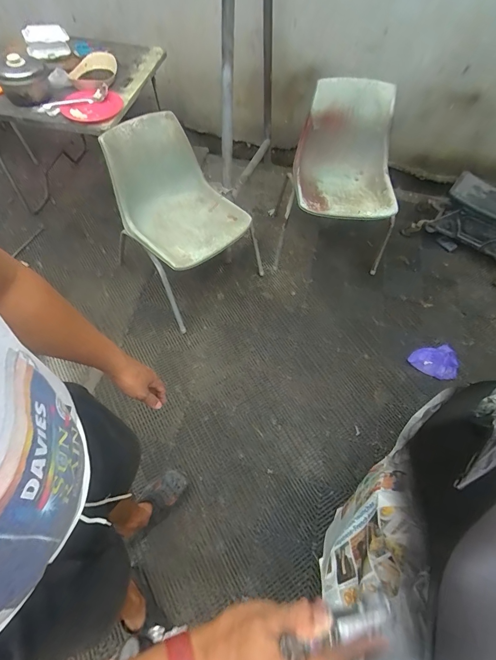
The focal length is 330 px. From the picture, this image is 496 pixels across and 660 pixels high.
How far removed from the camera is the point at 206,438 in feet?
4.359

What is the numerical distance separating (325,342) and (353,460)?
531 mm

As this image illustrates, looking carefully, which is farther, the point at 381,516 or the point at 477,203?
the point at 477,203

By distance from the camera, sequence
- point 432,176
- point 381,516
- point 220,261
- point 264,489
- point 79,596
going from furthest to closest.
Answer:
point 432,176, point 220,261, point 264,489, point 381,516, point 79,596

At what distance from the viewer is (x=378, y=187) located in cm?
149.3

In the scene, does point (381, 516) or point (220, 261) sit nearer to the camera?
point (381, 516)

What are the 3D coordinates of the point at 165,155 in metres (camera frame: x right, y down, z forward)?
(-0.356, -0.755, 1.419)

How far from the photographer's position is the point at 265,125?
200.7 centimetres

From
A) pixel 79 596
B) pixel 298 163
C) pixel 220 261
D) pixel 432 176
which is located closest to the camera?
pixel 79 596

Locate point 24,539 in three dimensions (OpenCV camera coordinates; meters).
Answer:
(-0.202, 0.190, 0.298)

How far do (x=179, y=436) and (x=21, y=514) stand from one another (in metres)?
1.077

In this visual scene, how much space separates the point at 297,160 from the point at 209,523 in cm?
154.7

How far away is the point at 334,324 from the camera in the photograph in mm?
1611

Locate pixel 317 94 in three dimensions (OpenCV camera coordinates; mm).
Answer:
(296, -1005, 1403)

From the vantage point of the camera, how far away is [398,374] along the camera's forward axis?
1.487 metres

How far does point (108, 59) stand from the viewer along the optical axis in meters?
1.455

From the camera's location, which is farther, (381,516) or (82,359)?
(381,516)

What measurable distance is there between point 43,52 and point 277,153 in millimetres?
1378

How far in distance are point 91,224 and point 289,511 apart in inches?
68.64

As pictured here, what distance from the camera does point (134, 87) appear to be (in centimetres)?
145.3

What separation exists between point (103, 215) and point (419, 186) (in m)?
1.922

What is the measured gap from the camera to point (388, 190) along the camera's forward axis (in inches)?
57.27

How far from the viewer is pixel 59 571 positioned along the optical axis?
0.447 metres
